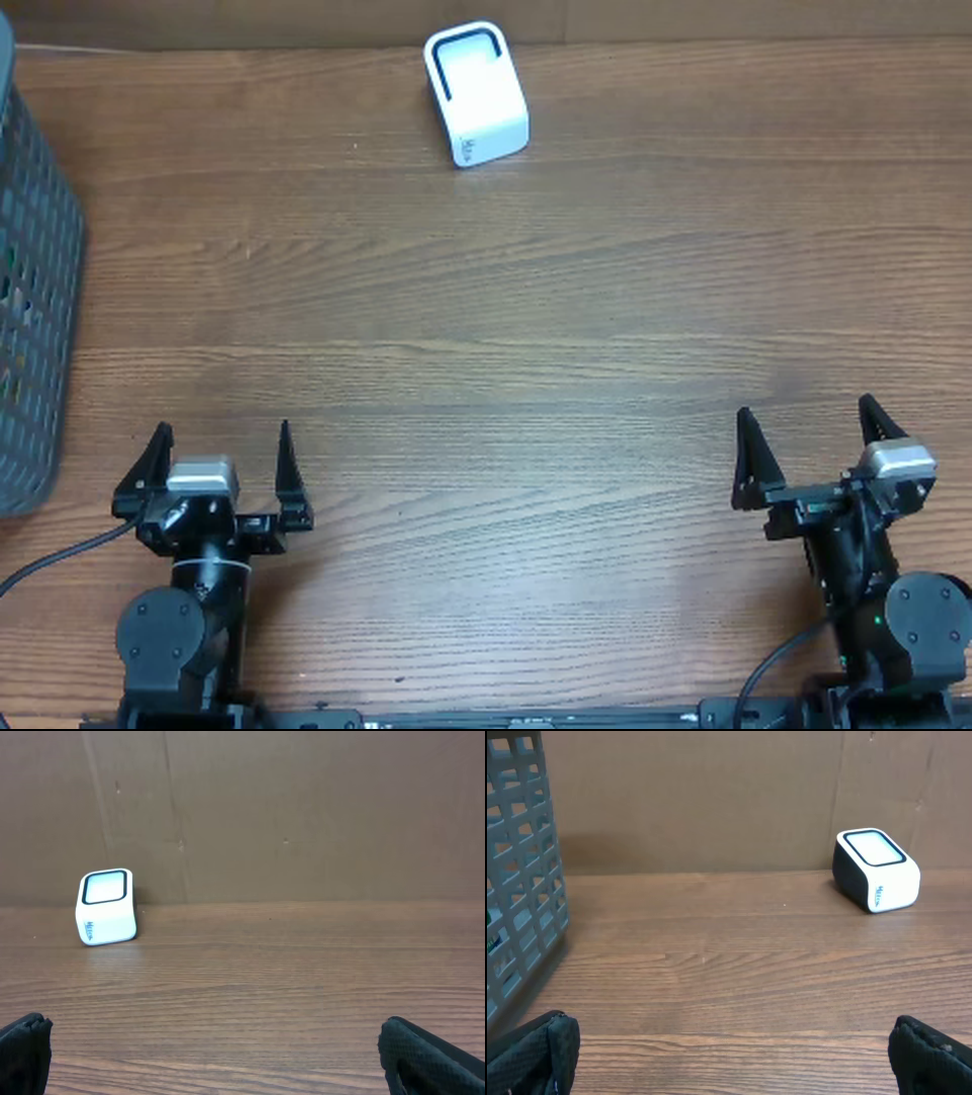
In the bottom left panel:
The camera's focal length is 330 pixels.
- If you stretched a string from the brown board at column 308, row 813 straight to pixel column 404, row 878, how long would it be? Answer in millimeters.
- about 209 millimeters
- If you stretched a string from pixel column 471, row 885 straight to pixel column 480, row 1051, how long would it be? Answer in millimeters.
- about 377 millimeters
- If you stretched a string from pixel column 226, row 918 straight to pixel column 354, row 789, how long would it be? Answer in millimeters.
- about 299 millimeters
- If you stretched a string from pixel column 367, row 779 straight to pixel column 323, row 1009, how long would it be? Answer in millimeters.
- about 377 millimeters
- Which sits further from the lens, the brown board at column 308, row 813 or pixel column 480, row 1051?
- the brown board at column 308, row 813
